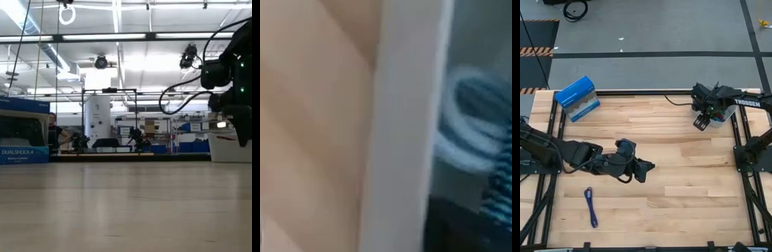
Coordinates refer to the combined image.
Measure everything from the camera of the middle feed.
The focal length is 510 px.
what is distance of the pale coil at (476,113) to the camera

15 centimetres.

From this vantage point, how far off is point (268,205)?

15 centimetres.

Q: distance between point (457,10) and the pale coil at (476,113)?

3 centimetres.

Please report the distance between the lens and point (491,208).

13 centimetres.

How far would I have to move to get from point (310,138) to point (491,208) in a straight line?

5 centimetres.

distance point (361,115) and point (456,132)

3 centimetres.

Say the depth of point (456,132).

15 centimetres.

